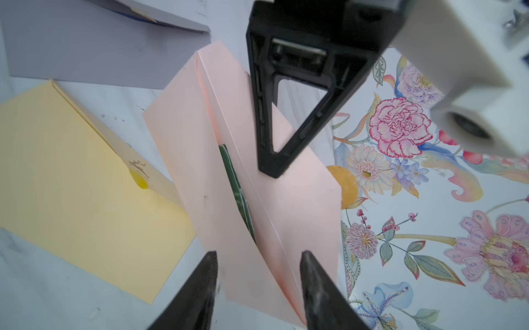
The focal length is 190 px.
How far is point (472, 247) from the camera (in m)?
0.383
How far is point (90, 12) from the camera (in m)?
0.212
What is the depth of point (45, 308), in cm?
16.3
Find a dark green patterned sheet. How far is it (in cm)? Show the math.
Pixel: (238, 188)
Edges: (222, 144), (254, 241)
Span in the image = √((254 - 222)² + (241 - 144)²) = 102 px
True span ≈ 7.1 cm
Distance from the camera = focal length · true span / span in the image = 190 · 7.1 / 102 = 13.2 cm
